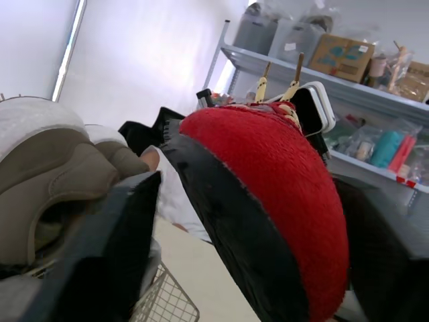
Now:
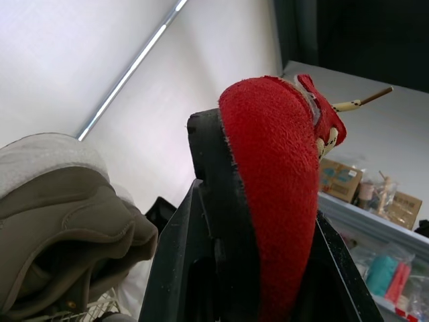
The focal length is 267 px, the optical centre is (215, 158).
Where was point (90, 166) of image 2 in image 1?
[61, 125]
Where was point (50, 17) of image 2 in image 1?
out of view
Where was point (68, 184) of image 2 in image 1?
[42, 152]
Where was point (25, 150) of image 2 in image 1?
out of view
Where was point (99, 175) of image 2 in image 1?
[73, 132]
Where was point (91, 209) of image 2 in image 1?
[72, 172]
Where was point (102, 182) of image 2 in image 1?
[77, 139]
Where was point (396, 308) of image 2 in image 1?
[397, 176]
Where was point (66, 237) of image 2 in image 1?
[57, 200]
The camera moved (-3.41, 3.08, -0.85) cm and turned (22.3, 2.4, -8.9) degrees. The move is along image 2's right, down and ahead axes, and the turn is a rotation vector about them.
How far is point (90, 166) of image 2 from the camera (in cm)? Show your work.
Match in image 1: (61, 125)
Lens distortion: small
Without the rotation = (61, 125) rotated by (-22.3, -2.4, 8.9) degrees = (43, 205)
Disparity in x = 43 − 90 = -47 px
Pixels from centre = 43 − 215 = -172 px
Depth = (focal length × move right − pixels from centre × move ahead) ÷ disparity = (267 × (-3.41) − (-172) × (-0.85)) ÷ (-47) = (-910.47 − 146.2) ÷ (-47) = -1056.67 ÷ (-47) = 22.5 cm
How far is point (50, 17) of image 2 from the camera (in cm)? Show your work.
Match in image 1: out of view, so can't triangulate
Estimated depth ≈ 85.2 cm
